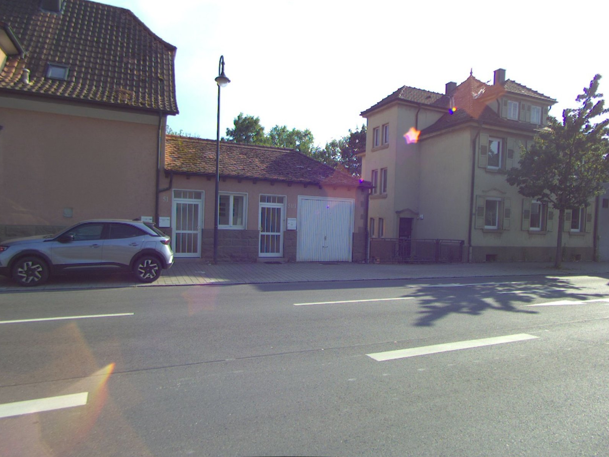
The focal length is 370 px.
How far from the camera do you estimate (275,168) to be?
49.6ft

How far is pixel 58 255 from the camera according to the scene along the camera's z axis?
8680 mm

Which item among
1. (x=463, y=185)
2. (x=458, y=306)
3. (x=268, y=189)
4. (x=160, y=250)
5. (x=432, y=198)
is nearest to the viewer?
(x=458, y=306)

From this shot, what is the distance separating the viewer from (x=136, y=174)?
12.4 metres

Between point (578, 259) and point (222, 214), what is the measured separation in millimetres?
19258

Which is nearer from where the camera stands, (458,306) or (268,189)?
(458,306)

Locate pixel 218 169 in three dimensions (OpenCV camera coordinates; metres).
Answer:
(-3.14, -2.06, 13.58)

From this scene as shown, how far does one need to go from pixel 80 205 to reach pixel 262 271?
6.17 m

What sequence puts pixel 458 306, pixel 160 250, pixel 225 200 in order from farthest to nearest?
pixel 225 200, pixel 160 250, pixel 458 306

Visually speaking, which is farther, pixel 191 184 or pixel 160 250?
pixel 191 184

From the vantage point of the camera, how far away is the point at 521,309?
7768 millimetres

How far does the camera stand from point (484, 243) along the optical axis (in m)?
19.1

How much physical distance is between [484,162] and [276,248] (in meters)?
11.2

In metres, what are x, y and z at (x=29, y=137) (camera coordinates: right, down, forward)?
(-8.38, -2.66, 11.12)

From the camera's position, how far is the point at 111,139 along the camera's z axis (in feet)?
39.5

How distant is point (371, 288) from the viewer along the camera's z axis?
9880 mm

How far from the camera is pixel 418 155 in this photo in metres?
21.4

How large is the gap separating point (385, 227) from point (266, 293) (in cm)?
1361

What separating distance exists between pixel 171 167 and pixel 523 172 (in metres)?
14.8

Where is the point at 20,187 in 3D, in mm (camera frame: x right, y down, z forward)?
(-8649, -1209, 11104)

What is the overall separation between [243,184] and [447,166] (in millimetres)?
11163

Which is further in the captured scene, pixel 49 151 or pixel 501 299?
pixel 49 151

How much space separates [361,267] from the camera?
14.2 m
